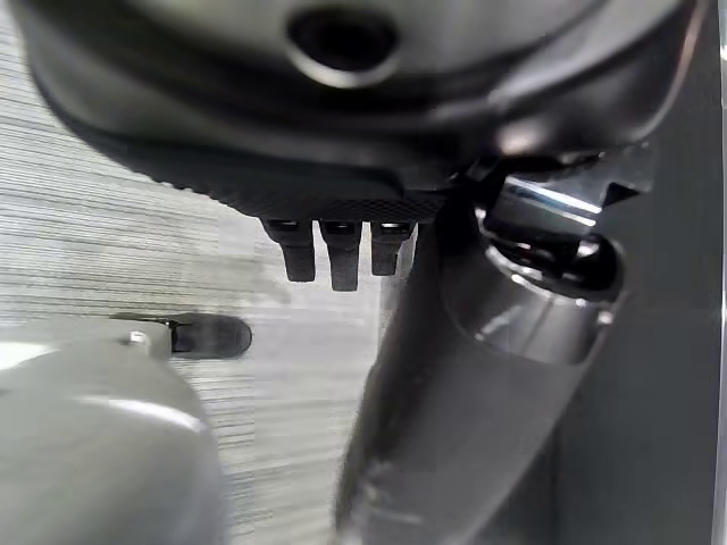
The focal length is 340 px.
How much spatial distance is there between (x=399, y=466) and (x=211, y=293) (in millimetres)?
536

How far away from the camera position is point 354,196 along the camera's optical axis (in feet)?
0.242

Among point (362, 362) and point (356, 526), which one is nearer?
point (356, 526)

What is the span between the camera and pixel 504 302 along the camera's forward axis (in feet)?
0.198

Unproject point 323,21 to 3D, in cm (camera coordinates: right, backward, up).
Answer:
(-0.7, -4.1, 3.1)

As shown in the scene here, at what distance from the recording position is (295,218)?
0.296ft

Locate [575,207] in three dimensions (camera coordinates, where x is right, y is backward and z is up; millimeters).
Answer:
(34, -59, 14)

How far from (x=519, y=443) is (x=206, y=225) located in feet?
1.873

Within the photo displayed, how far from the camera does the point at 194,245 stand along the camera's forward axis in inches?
21.11

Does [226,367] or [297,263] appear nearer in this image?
[297,263]

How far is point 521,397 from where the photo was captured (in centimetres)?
6.9

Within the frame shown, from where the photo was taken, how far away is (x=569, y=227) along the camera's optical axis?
0.200 ft

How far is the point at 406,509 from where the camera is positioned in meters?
0.090

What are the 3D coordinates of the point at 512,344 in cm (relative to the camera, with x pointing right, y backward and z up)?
(2.4, -6.3, -1.1)

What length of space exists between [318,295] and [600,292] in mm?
587

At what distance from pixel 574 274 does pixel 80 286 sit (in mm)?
608

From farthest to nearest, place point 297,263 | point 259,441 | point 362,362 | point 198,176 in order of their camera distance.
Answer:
1. point 362,362
2. point 259,441
3. point 297,263
4. point 198,176

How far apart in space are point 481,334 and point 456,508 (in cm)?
5.1

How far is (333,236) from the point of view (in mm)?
135

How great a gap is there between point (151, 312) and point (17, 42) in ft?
1.293

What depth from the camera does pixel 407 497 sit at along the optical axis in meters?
0.088

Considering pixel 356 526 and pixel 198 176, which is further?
pixel 356 526

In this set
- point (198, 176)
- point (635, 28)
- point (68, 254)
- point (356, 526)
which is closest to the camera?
point (635, 28)
